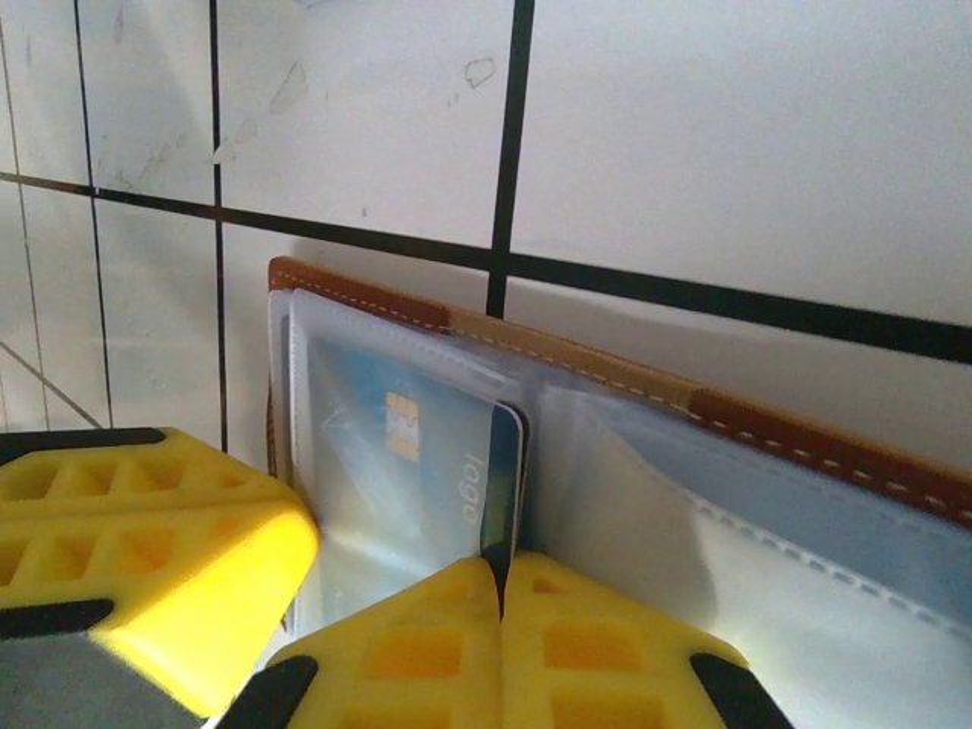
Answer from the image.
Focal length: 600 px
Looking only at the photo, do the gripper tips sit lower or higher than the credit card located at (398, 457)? Lower
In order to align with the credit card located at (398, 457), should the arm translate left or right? Left
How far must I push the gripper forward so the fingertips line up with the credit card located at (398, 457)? 2.0 centimetres
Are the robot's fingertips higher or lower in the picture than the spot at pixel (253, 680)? Higher
